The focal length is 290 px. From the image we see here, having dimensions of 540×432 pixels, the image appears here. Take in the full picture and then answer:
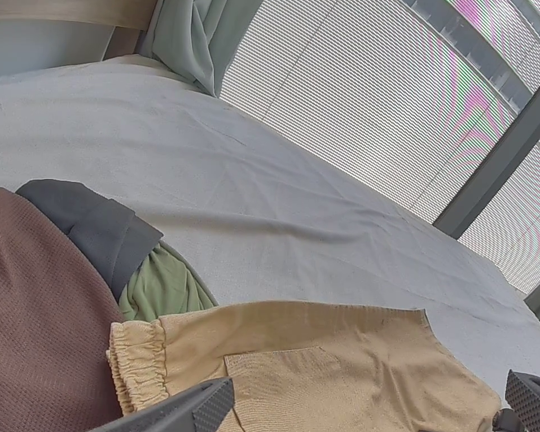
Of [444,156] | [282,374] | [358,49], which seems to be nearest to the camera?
[282,374]

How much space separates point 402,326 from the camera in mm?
409

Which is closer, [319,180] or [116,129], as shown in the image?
[116,129]

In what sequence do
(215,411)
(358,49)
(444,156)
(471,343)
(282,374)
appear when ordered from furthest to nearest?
(444,156) > (358,49) > (471,343) > (282,374) > (215,411)

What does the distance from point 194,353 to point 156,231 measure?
167 mm

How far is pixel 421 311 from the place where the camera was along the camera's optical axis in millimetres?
450

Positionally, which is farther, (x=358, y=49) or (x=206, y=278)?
(x=358, y=49)

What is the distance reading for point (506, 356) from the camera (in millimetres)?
492

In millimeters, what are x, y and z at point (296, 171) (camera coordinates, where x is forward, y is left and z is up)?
(846, -73, 129)

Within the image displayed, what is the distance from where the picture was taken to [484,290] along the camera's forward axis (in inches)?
32.03

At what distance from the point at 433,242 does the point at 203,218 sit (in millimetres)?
904

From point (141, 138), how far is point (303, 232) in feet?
1.116

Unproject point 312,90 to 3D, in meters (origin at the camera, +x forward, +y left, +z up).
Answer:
(1.100, -0.145, 0.493)

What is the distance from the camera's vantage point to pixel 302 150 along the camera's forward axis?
3.582 feet

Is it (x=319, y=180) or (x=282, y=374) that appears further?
(x=319, y=180)

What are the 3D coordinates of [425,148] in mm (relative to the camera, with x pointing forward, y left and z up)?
(1192, -694, 325)

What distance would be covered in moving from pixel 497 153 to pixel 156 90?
1471 millimetres

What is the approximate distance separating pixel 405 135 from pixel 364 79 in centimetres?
31.2

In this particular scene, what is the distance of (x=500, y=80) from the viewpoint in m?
1.005

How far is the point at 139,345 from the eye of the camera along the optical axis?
0.172m

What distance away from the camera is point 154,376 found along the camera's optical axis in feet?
0.572

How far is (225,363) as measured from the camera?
217 millimetres
